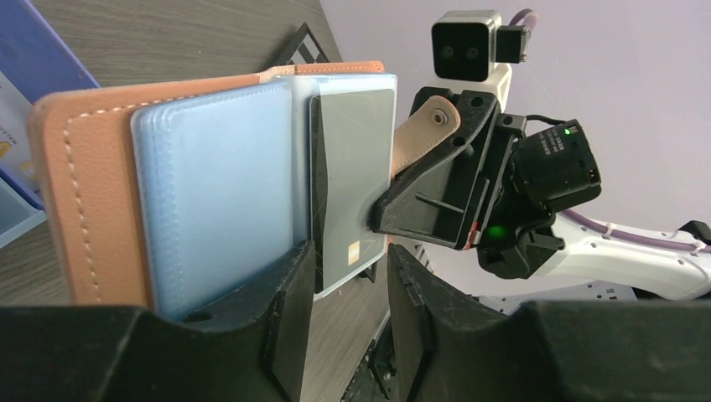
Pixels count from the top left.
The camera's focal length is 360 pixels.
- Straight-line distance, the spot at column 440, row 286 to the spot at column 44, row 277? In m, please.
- About 0.249 m.
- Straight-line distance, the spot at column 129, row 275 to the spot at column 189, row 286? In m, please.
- About 0.016 m.
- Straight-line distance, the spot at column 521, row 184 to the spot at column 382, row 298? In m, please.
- About 0.371 m.
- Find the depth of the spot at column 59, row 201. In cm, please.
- About 7.4 cm.
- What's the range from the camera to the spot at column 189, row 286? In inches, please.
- About 3.9 in.
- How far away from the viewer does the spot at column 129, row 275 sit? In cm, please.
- About 8.8 cm.
